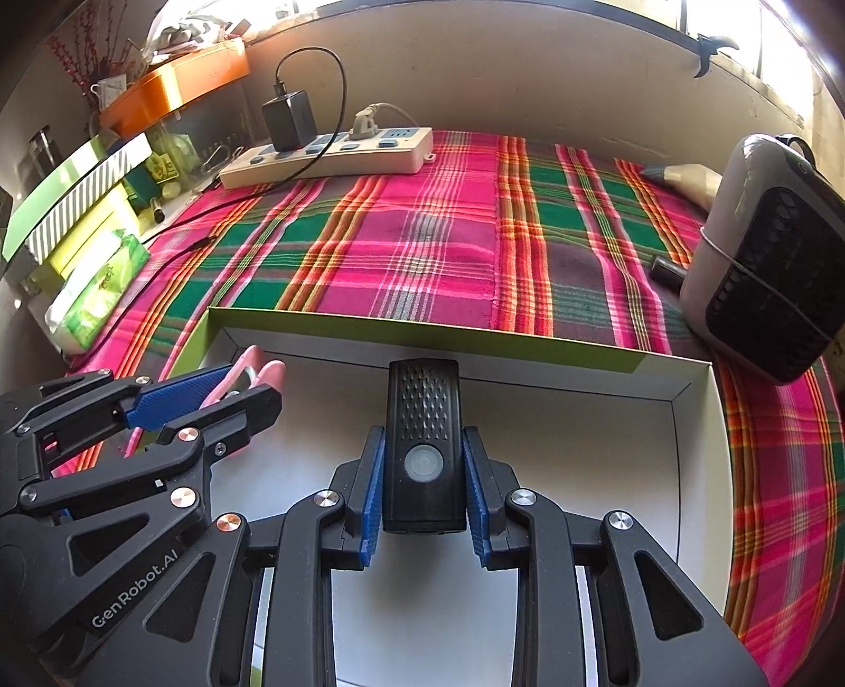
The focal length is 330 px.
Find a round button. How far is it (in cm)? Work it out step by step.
Location: (423, 464)
Opposite edges: (410, 477), (437, 449)
Apparent span = √((437 - 410)² + (477 - 449)²) = 39 px
Physical span ≈ 1.3 cm
Depth = focal length × physical span / apparent span = 330 × 1.3 / 39 = 11.0 cm
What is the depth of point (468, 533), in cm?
10.7
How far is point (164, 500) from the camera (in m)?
0.055
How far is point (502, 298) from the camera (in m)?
0.170
